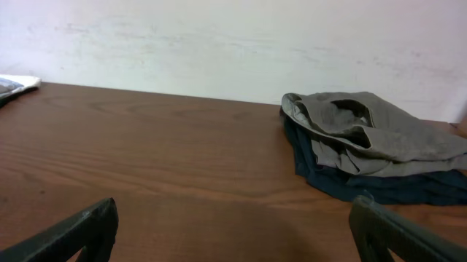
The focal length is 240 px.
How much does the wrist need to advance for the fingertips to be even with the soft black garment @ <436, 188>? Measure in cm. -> For the fingertips to be even with the soft black garment @ <436, 188>, the arm must advance 20.0 cm.
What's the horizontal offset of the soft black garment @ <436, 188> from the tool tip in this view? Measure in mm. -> The side offset from the fingertips to the soft black garment @ <436, 188> works out to 292 mm to the right.
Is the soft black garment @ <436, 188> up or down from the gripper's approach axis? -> In the gripper's frame, the vertical direction toward the soft black garment @ <436, 188> is down.
